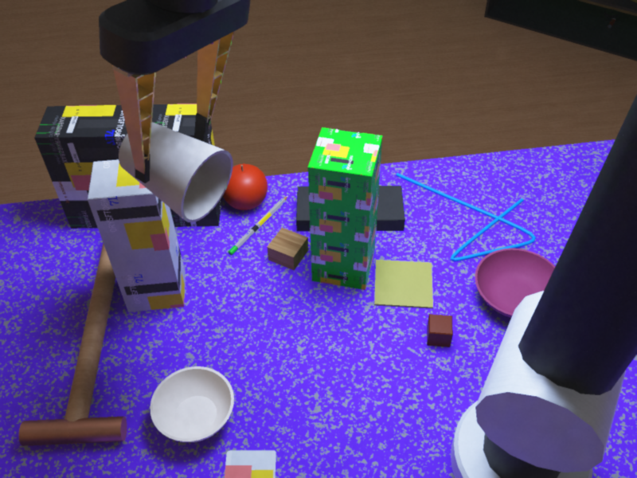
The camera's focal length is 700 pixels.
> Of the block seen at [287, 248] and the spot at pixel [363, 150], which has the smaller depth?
The spot at pixel [363, 150]
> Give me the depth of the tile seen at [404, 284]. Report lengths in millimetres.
918 millimeters
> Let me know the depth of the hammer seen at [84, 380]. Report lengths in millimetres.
804 millimeters
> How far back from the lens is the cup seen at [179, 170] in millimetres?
633 millimeters
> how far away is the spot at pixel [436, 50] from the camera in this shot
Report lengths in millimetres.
2504 millimeters
